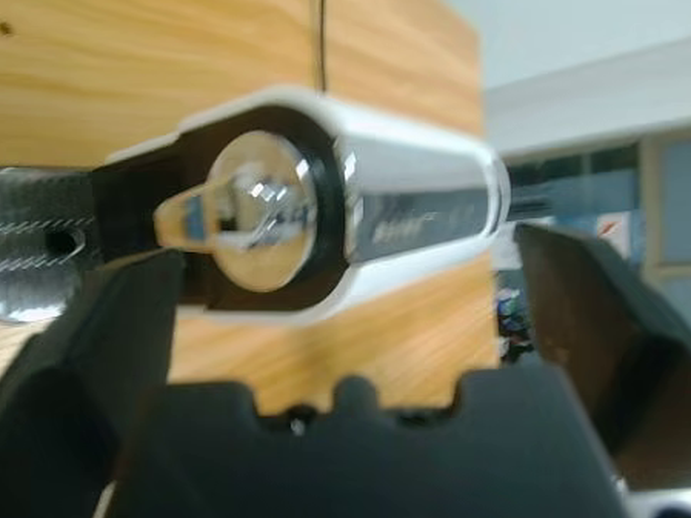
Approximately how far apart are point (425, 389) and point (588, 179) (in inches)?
70.67

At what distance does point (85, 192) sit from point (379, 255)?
0.192m

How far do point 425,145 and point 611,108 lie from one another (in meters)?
1.900

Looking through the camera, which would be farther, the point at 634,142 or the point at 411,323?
the point at 634,142

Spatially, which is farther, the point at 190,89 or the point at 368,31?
the point at 368,31

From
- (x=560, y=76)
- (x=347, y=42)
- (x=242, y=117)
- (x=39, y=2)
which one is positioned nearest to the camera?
(x=242, y=117)

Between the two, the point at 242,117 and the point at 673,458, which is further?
the point at 242,117

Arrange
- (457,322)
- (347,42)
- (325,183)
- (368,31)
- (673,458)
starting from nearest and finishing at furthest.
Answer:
(673,458) → (325,183) → (347,42) → (368,31) → (457,322)

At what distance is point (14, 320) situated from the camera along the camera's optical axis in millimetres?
239

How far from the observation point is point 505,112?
78.54 inches

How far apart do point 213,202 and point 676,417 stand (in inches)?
6.11

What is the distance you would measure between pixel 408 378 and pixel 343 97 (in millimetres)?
406

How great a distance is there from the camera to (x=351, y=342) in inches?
21.92

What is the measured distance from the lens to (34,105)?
0.902 feet

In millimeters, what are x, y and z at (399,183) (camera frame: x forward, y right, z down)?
(196, 23, -32)

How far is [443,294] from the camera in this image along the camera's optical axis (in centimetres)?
80.6

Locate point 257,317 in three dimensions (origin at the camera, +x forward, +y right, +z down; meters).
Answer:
(0.215, -0.042, 0.028)

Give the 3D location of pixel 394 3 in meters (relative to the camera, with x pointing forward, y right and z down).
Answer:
(0.677, 0.071, -0.369)

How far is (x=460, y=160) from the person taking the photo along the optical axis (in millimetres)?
256

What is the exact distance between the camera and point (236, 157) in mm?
187

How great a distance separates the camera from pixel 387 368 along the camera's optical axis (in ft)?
2.065

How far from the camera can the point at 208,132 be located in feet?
0.703

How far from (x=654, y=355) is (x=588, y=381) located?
1.5 cm
